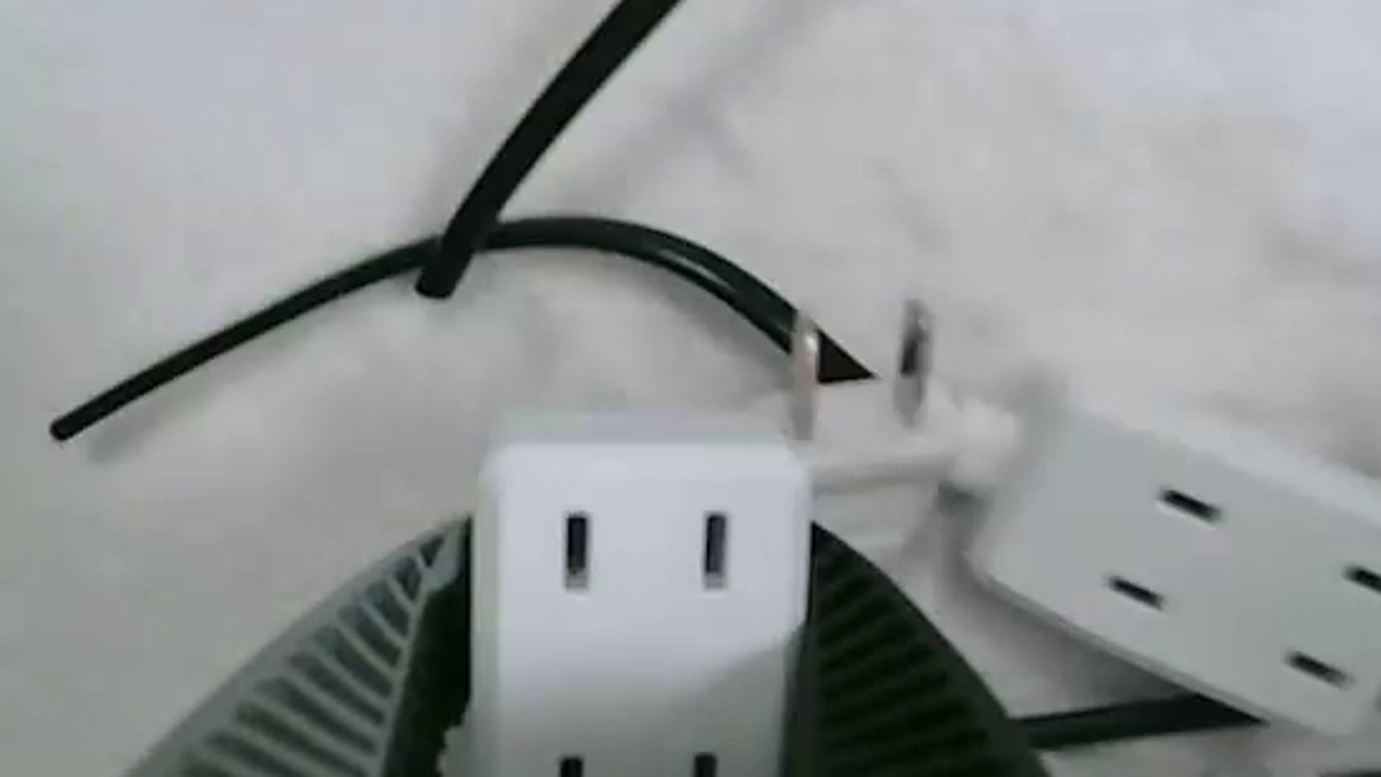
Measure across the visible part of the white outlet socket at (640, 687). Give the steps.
True size ≈ 2.7 cm
Endpoints: (474, 681), (786, 693)
Size in pixels = √((786 - 474)² + (693 - 681)²) = 312 px
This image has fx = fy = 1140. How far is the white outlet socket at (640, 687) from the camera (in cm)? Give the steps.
Distance = focal length · true size / size in pixels = 1140 · 2.7 / 312 = 9.9 cm
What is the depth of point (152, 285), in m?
0.129
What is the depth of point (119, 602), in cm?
14.4
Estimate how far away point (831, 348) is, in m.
0.122
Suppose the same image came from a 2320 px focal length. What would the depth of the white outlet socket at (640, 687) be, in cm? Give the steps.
Distance = focal length · true size / size in pixels = 2320 · 2.7 / 312 = 20.1 cm
